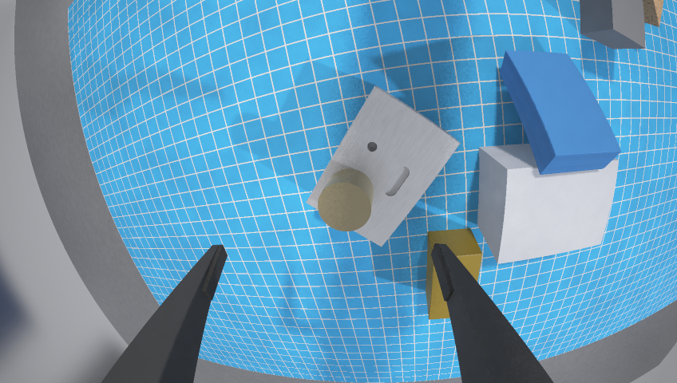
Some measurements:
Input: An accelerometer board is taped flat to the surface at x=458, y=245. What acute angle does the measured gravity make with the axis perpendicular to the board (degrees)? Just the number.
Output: 90
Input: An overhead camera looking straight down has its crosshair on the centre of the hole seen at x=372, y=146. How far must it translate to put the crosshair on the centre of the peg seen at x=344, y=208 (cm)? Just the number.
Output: 4.0
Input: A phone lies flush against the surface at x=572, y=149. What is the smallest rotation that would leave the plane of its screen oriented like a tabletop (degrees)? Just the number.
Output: 44
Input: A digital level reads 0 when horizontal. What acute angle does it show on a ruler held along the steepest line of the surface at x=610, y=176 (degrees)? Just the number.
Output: 0
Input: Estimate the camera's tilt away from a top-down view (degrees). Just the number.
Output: 25
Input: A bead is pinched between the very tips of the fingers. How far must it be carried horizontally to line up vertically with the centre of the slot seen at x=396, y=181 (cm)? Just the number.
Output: 3.5
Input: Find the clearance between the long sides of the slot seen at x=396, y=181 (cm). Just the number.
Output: 1.0
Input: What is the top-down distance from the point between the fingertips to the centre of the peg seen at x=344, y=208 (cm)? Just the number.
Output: 0.8
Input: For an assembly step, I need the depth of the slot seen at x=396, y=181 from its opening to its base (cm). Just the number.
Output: 0.3
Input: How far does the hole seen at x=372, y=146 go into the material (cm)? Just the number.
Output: 1.2
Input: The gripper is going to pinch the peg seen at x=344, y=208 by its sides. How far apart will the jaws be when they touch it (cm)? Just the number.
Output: 3.8
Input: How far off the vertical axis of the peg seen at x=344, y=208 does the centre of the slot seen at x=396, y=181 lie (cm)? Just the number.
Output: 3.8
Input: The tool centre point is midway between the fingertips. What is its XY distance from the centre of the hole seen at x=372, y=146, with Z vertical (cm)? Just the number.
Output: 3.3
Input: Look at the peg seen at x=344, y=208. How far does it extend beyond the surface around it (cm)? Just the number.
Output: 3.1
